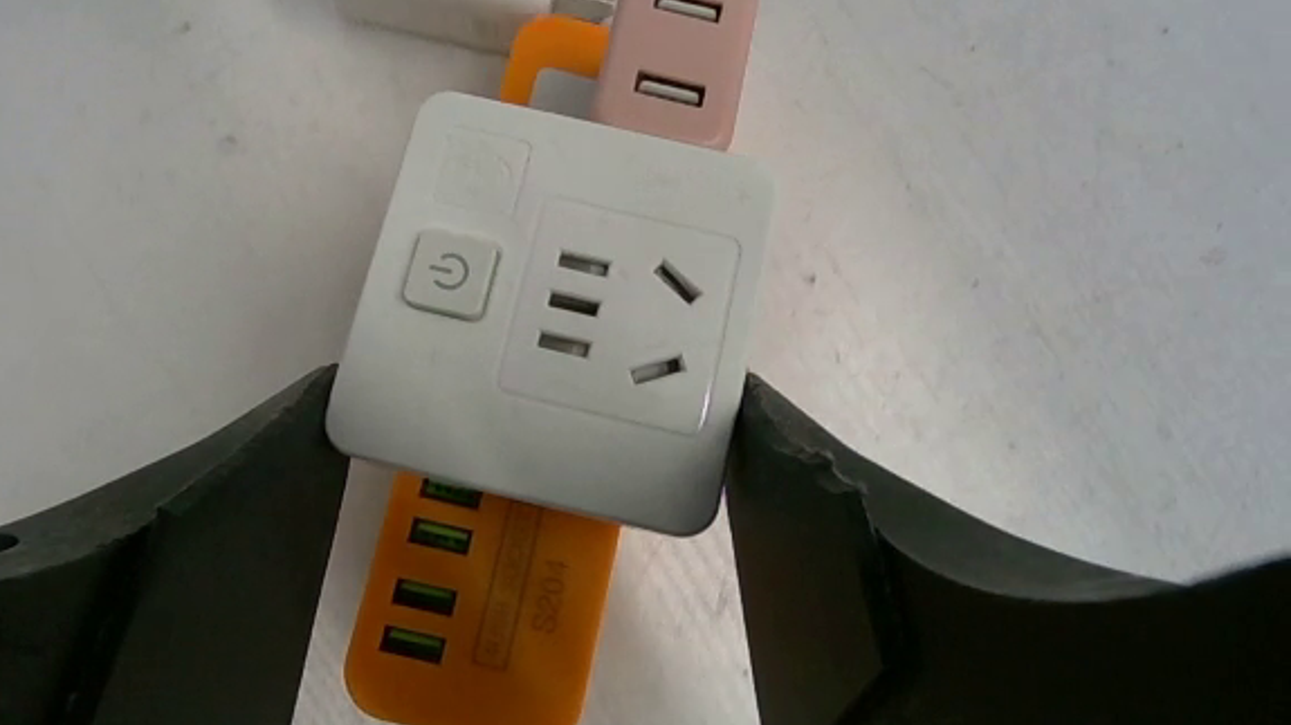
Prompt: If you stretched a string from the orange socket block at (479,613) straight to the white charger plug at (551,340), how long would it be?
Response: around 6.2cm

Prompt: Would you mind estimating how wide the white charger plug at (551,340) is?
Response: around 5.7cm

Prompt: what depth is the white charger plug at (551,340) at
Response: around 13.0cm

